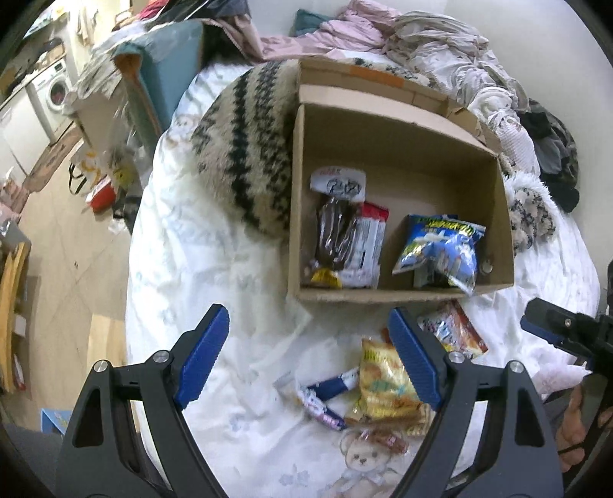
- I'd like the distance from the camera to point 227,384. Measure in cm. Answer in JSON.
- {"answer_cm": 19.9}
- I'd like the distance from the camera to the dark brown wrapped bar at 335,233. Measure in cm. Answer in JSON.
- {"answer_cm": 26.4}
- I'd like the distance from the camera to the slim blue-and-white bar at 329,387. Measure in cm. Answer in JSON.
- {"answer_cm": 20.2}
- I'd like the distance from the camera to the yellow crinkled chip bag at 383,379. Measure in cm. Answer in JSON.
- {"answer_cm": 18.3}
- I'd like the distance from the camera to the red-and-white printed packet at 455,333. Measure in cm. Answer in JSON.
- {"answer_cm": 22.2}
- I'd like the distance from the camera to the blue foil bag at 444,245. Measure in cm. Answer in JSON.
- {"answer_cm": 21.6}
